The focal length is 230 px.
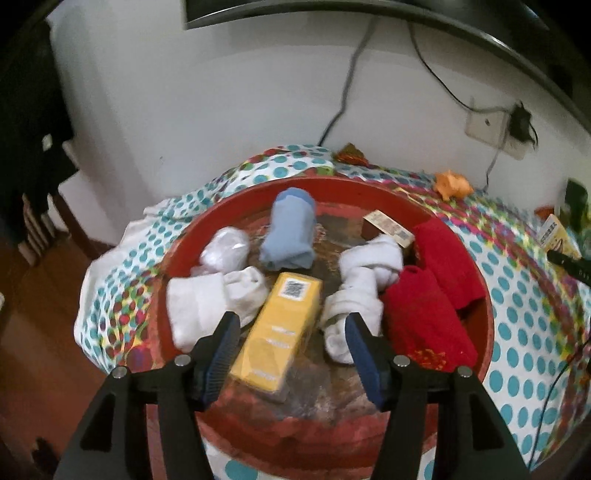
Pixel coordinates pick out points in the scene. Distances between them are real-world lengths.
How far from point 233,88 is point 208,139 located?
148 millimetres

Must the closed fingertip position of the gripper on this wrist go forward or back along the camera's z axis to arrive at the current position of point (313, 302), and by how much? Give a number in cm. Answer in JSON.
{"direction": "forward", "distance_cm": 2.5}

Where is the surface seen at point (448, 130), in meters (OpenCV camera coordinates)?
(0.306, -0.242, 0.314)

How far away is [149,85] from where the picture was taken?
37.0cm

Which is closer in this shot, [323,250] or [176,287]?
[176,287]

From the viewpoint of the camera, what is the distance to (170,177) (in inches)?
23.02

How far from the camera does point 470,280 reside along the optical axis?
0.166 m

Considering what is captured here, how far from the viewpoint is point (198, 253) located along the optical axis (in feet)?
0.782

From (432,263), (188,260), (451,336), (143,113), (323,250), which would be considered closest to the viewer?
(451,336)

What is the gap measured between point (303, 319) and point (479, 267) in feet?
0.855

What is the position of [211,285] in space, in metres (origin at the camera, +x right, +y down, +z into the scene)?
(-0.063, 0.025, 0.171)

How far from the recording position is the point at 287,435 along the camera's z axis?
13.0 cm

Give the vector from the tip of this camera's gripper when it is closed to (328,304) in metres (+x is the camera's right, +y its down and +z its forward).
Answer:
(0.028, 0.004, 0.040)

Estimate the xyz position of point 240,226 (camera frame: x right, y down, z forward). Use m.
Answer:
(-0.066, -0.036, 0.286)

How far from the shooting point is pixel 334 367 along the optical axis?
6.61 inches

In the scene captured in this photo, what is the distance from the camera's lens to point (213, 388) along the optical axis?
0.069 metres

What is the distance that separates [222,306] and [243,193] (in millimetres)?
164

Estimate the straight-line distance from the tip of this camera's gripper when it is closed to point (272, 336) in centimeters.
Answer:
2.3

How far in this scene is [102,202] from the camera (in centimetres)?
77.3

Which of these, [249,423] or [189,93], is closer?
[249,423]

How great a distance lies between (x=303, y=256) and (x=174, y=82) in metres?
0.522

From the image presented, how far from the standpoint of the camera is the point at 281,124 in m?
0.415

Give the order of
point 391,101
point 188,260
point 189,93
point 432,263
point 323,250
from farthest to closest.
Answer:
point 189,93
point 391,101
point 323,250
point 188,260
point 432,263

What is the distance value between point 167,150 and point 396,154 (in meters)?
0.577

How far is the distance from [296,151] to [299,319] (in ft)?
1.125

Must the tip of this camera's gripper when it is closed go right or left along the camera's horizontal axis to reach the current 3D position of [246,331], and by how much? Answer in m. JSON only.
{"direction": "left", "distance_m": 0.040}

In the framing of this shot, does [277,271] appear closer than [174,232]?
Yes
